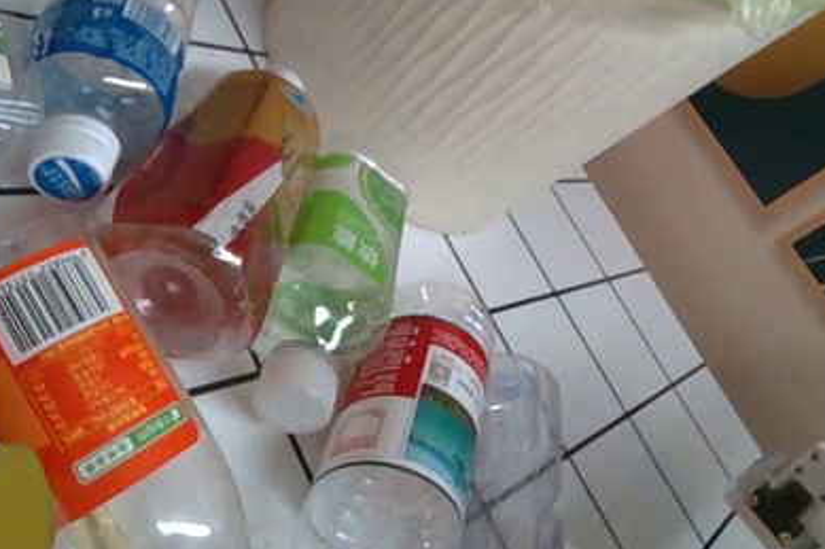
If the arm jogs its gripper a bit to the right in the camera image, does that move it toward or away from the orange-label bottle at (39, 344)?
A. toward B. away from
B
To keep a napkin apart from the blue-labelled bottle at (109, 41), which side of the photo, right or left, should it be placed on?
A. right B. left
A
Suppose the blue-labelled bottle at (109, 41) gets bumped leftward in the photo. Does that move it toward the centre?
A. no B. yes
A
